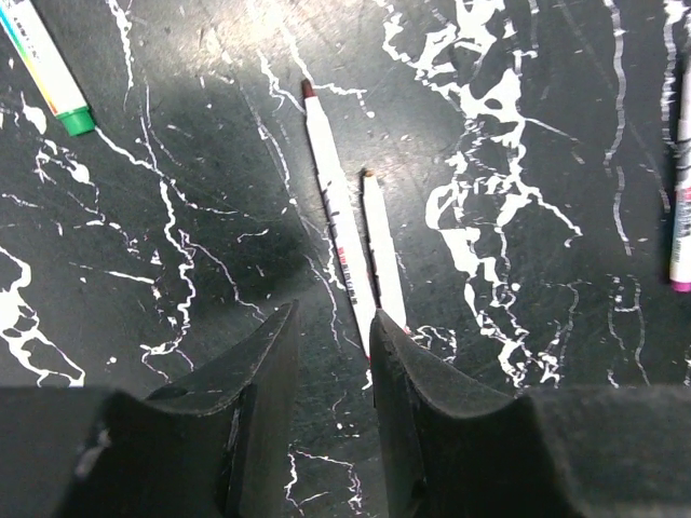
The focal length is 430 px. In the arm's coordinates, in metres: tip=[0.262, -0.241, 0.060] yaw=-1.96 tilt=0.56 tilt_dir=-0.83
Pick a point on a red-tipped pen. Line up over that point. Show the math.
Red-tipped pen: at (308, 92)
Where the gripper would land: (308, 268)
Gap right in the image ≈ 0.001 m
Gap up in the image ≈ 0.074 m
Image right, in the arm's axes = (cos(yaw), sin(yaw)) = (cos(-1.96), sin(-1.96)) = (-0.379, -0.925)
Image up, in the arm's axes = (-sin(yaw), cos(yaw)) = (0.925, -0.379)
Move = gap right · image right + gap up · image up = 0.001 · (-0.379, -0.925) + 0.074 · (0.925, -0.379) = (0.068, -0.029) m
Goal = tip + move = (0.262, -0.241) + (0.068, -0.029) = (0.330, -0.270) m
Length of the move = √(0.068² + (-0.029)²) = 0.074 m
Lined up before moving (within 0.02 m)? 0.074 ≥ 0.02, so no
